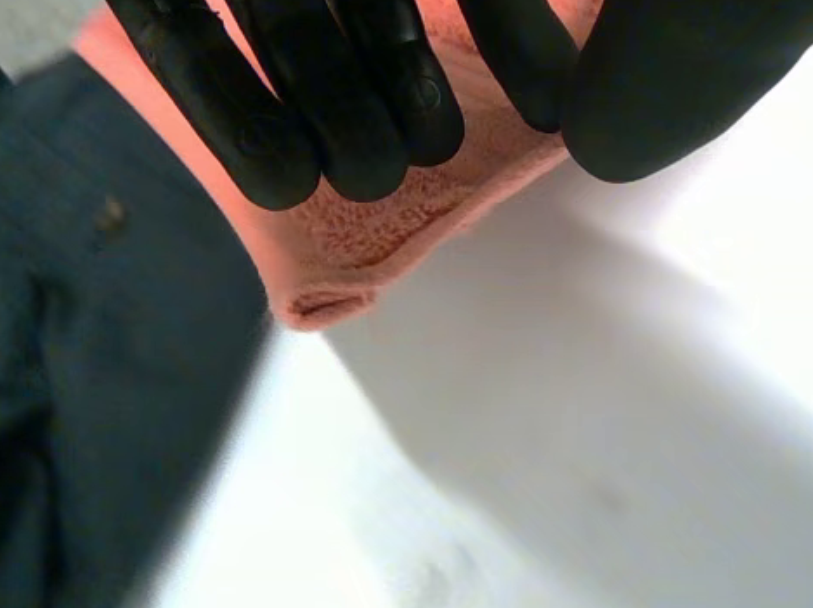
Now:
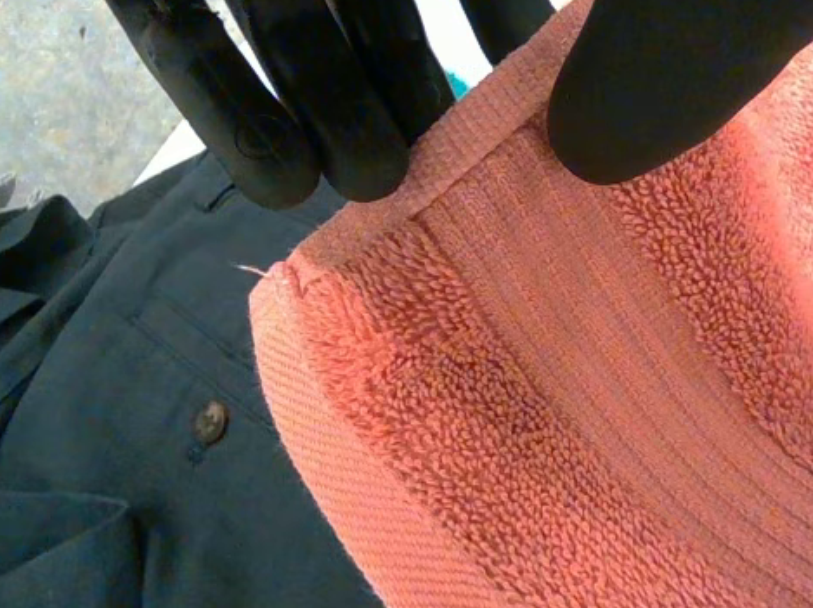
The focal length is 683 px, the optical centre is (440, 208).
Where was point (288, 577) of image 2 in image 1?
[167, 322]
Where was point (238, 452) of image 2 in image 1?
[132, 237]
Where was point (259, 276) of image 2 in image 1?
hidden
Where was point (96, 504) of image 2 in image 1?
[3, 267]
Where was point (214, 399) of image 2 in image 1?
[114, 199]
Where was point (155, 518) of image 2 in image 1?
[54, 285]
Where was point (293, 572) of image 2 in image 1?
[172, 318]
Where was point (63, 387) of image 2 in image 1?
out of view
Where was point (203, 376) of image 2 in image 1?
[106, 182]
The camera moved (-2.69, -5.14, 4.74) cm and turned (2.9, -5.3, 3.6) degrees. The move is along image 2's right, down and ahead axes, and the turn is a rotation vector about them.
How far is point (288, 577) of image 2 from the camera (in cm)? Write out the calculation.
Same point in image 1: (167, 322)
Lens distortion: small
With the camera's turn undone = (167, 322) rotated by (-2.9, 5.3, -3.6) degrees = (244, 368)
Parallax in y = 368 - 577 = -209 px
Pixels from centre = 368 - 208 = 160 px
Depth = (focal length · move down - pixels from centre · move ahead) / parallax = (683 · (-5.14) - 160 · 4.74) / (-209) = (-3510.62 - 758.4) / (-209) = -4269.02 / (-209) = 20.4 cm
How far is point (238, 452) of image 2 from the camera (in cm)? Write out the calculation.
Same point in image 1: (132, 237)
Lens distortion: small
With the camera's turn undone = (132, 237) rotated by (-2.9, 5.3, -3.6) degrees = (207, 287)
Parallax in y = 287 - 452 = -165 px
Pixels from centre = 287 - 208 = 79 px
Depth = (focal length · move down - pixels from centre · move ahead) / parallax = (683 · (-5.14) - 79 · 4.74) / (-165) = (-3510.62 - 374.46) / (-165) = -3885.08 / (-165) = 23.5 cm
